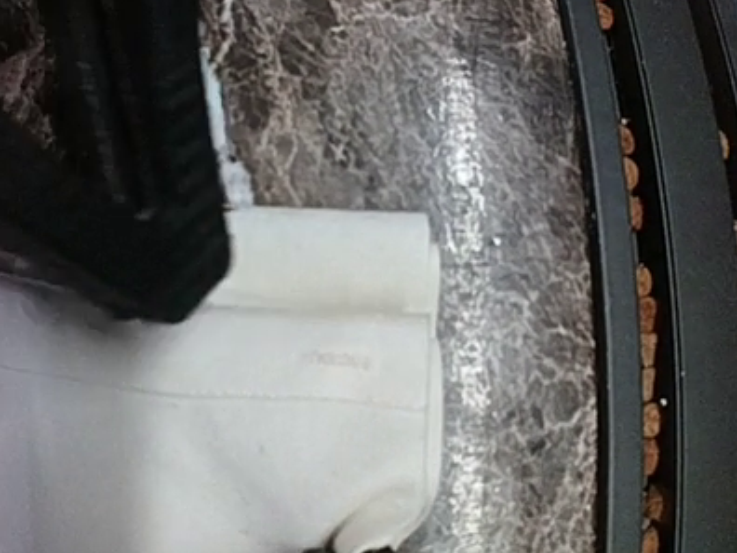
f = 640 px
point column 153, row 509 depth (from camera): 0.097 metres.
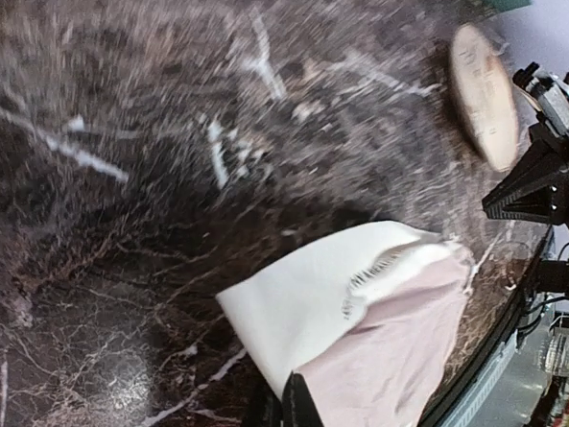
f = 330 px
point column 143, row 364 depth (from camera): 0.156 metres.
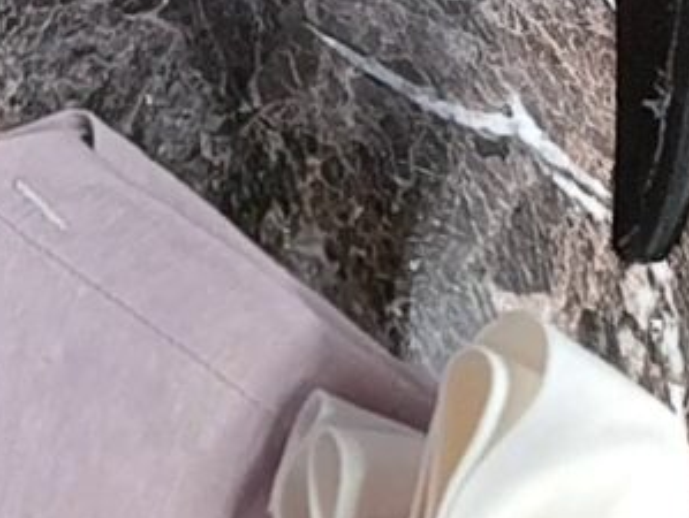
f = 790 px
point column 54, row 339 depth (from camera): 0.089 metres.
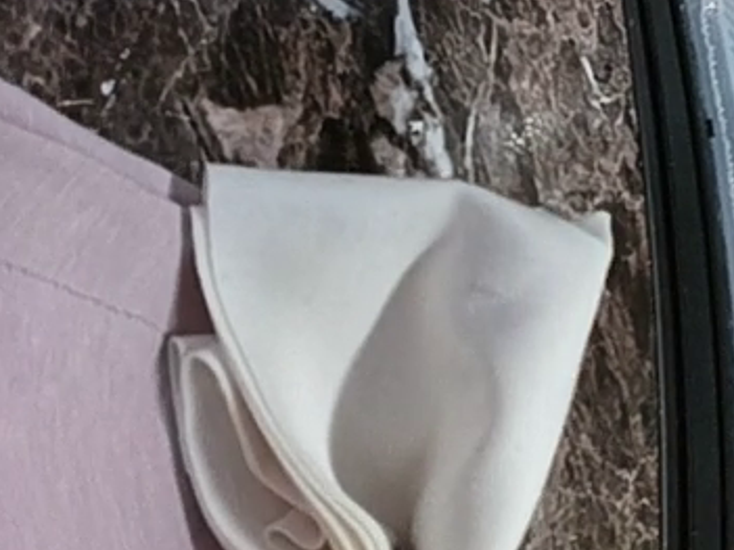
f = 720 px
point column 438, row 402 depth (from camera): 0.089 metres.
